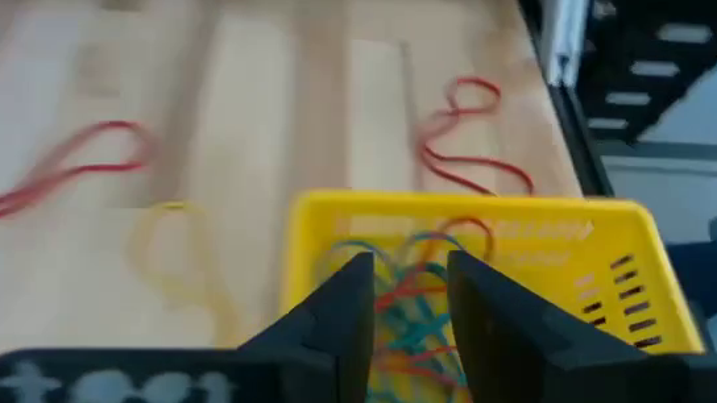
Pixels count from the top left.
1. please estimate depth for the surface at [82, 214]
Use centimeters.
Approximately 22.1cm.
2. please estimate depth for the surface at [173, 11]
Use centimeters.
It's about 30.3cm away.
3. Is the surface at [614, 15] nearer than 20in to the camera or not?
yes
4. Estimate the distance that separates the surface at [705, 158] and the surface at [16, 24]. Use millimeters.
Best guess: 1614mm.
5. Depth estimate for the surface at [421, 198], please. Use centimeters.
Around 17.2cm.
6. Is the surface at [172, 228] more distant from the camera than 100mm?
yes
